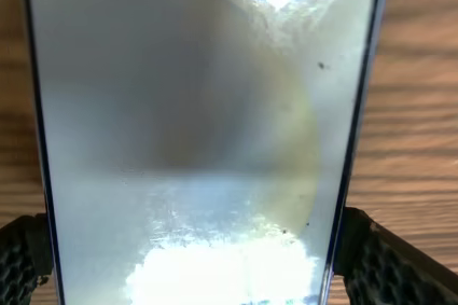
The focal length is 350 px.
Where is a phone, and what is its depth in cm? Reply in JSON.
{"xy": [204, 15], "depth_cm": 6.8}
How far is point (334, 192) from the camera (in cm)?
8.5
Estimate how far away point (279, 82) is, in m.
0.07
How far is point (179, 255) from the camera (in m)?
0.09
